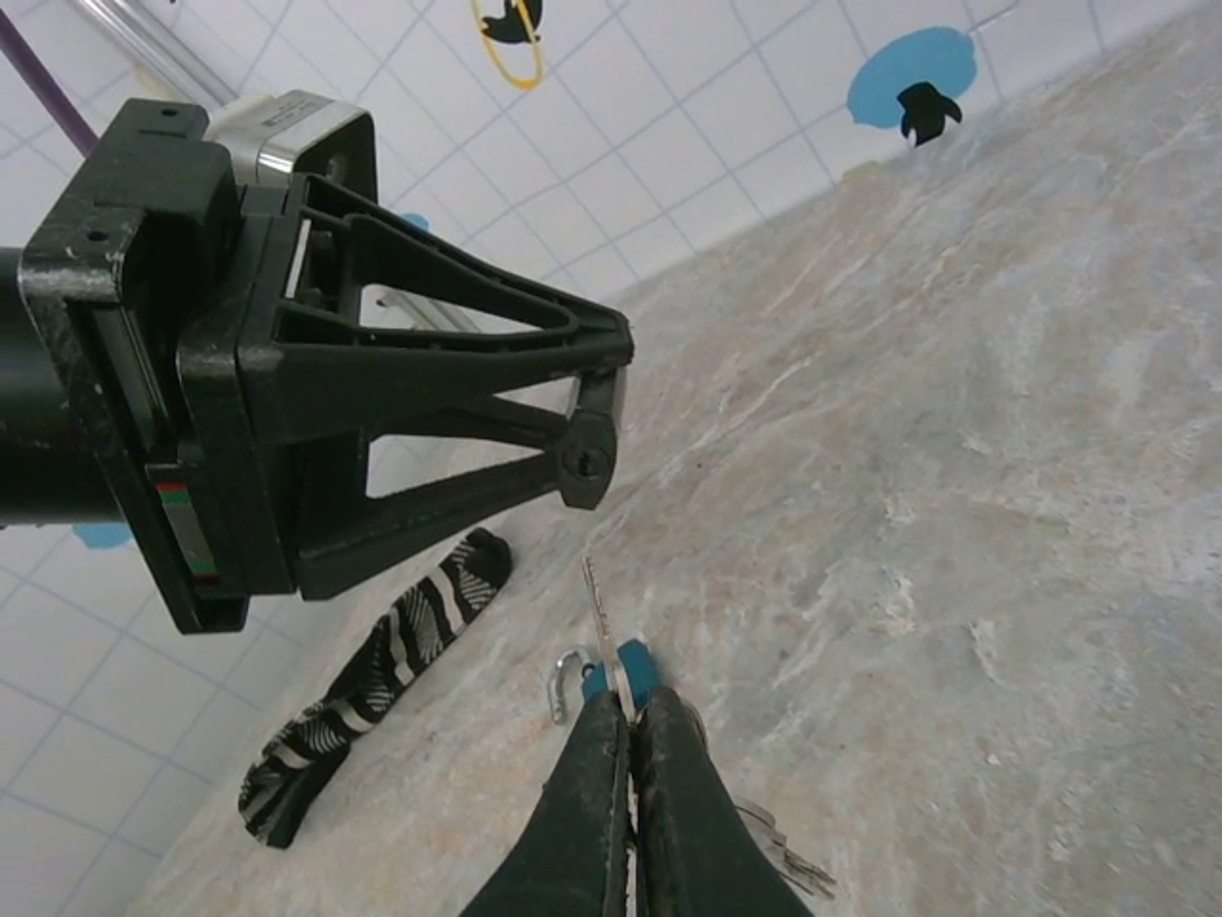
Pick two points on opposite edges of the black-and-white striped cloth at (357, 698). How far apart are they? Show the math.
True span: about 24.7 cm
Opposite edges: (249, 830), (492, 535)
Span in the image = sqrt((492 - 249)^2 + (830 - 535)^2) = 382 px
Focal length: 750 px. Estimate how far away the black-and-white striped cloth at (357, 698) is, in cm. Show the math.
Depth = focal length * true span / span in the image = 750 * 24.7 / 382 = 48.5 cm
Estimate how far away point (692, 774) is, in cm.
7.0
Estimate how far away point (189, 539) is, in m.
0.148
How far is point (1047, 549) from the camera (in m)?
0.253
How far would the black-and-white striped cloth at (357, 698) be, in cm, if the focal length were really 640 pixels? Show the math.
Depth = focal length * true span / span in the image = 640 * 24.7 / 382 = 41.4 cm
